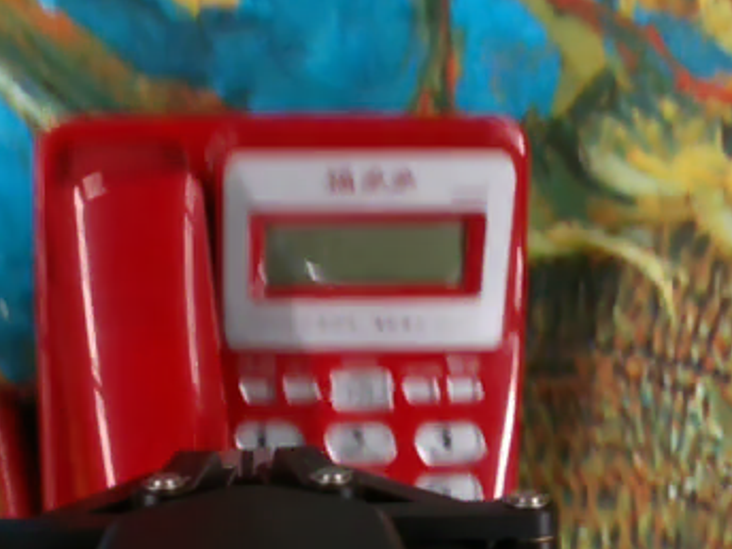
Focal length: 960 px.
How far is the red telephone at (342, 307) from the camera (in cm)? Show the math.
Real size ≈ 15.8 cm
Endpoints: (38, 313), (521, 304)
Size in pixels = √((521 - 38)² + (313 - 304)²) = 483 px
Distance from the camera = focal length × real size / size in pixels = 960 × 15.8 / 483 = 31.4 cm
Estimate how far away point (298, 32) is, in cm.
36.6
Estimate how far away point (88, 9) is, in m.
0.366
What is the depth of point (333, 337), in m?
0.316
